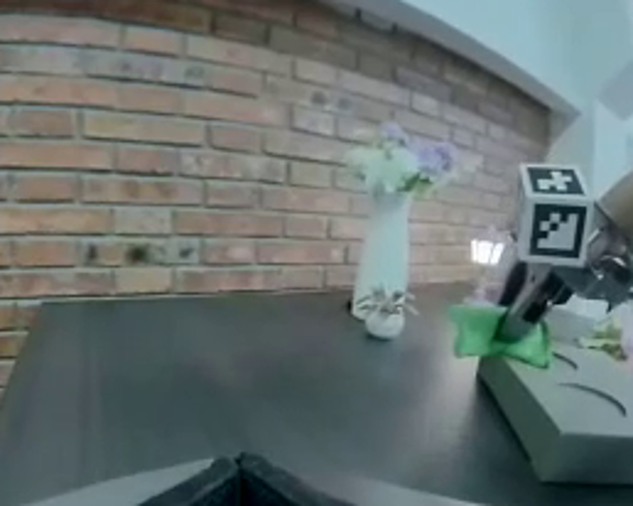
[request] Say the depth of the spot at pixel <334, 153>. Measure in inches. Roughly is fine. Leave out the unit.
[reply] 34
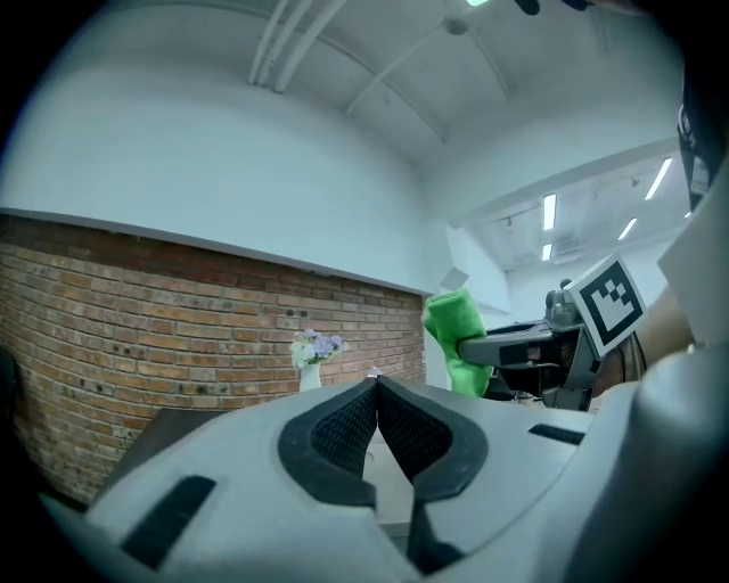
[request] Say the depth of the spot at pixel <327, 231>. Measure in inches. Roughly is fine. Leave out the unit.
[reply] 34
